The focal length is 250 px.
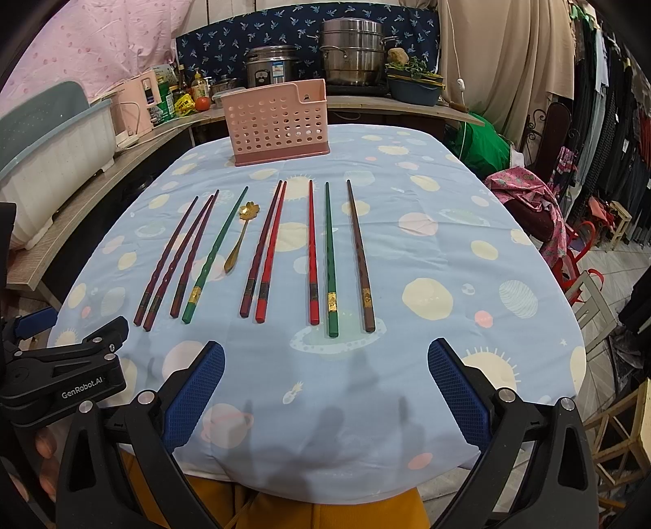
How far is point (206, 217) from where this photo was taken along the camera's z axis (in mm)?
315

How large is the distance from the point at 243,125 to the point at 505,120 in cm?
146.2

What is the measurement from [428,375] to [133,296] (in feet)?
1.015

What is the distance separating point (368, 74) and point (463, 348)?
1077mm

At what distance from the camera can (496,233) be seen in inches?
10.69

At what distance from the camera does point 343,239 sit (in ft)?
0.884

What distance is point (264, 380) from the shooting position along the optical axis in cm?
17.1

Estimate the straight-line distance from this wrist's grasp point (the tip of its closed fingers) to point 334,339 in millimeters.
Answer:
65

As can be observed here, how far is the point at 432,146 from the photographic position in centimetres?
48.8

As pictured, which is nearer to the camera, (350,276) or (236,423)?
(236,423)

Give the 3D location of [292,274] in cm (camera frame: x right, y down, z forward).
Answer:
(-3.3, 0.0, 24.1)

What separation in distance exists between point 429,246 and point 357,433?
0.651 feet

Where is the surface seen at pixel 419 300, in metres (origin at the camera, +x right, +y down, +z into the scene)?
(0.081, 0.023, 0.212)

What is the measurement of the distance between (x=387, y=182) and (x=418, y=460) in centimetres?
34.5

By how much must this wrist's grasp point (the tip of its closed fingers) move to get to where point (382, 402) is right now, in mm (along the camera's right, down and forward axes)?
(37, 53, 27)

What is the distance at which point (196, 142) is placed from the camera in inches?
31.03

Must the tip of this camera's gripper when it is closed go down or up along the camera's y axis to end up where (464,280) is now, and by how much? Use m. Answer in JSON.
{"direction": "up", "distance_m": 0.030}

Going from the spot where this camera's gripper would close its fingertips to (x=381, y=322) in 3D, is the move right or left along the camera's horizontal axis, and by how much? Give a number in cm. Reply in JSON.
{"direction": "right", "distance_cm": 4.3}

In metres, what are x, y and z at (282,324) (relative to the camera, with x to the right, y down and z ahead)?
(-0.037, 0.042, 0.203)

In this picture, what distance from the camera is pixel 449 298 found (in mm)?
211

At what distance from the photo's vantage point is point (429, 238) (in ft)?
0.868

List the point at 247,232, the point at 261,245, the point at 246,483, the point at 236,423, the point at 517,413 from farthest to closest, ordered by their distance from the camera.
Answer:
the point at 247,232 > the point at 261,245 > the point at 236,423 > the point at 246,483 > the point at 517,413

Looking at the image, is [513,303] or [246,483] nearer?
[246,483]

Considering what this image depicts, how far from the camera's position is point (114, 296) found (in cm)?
22.8

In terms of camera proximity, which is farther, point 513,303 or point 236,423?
point 513,303

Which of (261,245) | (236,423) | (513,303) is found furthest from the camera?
(261,245)

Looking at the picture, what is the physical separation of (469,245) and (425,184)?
0.458 ft
